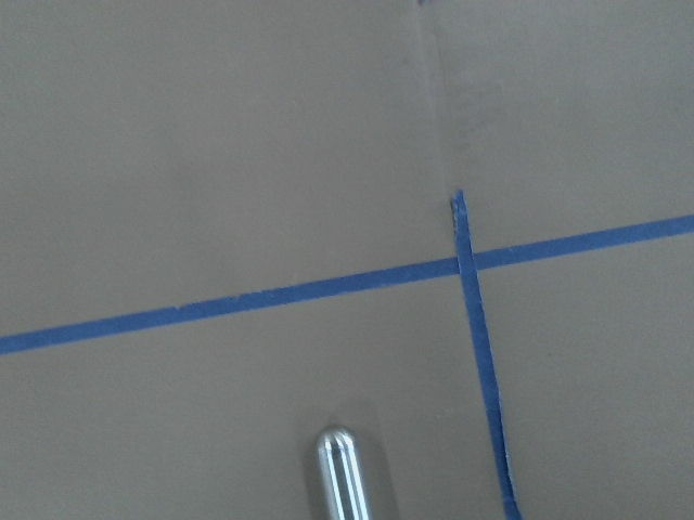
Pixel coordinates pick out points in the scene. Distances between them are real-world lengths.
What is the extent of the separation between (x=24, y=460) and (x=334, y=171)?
0.800 feet

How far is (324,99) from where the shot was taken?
0.936 ft

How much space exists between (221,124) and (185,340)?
12.5cm

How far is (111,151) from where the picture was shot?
285 mm

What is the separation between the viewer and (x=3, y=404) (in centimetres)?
28.8

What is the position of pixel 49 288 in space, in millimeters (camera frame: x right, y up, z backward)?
(-170, -15, -287)

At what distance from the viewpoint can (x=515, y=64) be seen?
0.28m

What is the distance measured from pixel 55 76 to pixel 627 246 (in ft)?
1.11

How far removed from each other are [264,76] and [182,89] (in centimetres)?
4.6

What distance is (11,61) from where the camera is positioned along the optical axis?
0.28 metres

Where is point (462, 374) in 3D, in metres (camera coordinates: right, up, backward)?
(0.066, -0.064, -0.289)

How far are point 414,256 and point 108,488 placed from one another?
22.0 centimetres

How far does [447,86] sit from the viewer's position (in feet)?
0.94

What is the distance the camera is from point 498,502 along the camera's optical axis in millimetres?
291

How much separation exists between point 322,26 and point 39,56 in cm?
16.1

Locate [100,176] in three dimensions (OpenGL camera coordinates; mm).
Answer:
(-140, 49, -285)

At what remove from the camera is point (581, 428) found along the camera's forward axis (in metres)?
0.29

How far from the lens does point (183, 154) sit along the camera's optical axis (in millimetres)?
286
